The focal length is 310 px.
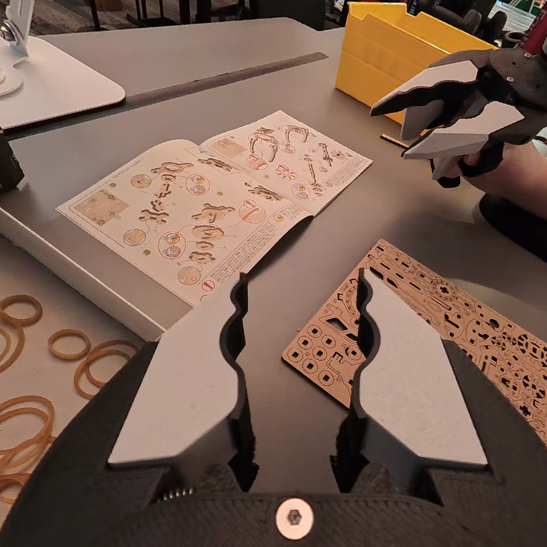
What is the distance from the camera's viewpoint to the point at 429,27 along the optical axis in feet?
1.866

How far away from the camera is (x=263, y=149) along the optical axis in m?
0.360

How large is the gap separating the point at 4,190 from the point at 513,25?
6.003 ft

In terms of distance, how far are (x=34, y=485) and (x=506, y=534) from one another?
84 mm

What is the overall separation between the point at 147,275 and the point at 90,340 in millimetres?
56

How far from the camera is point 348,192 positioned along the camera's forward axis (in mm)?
344

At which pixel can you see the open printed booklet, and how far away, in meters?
(213,203), 0.266 meters

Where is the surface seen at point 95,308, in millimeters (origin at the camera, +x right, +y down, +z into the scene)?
(-106, 23, 201)

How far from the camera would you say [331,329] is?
0.218 m

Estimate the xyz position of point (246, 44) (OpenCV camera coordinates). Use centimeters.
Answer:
(-3.9, -38.5, 58.0)

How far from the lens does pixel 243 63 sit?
518mm

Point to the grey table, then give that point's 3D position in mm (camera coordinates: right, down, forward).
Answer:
(181, 61), at (-119, -283, 471)

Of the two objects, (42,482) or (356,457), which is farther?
(356,457)

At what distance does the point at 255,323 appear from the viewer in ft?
0.701

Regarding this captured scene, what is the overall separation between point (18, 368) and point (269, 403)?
131 millimetres

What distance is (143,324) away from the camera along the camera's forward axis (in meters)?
0.174

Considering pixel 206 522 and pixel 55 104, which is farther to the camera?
pixel 55 104

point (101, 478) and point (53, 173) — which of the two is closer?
point (101, 478)

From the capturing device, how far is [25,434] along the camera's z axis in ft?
0.499
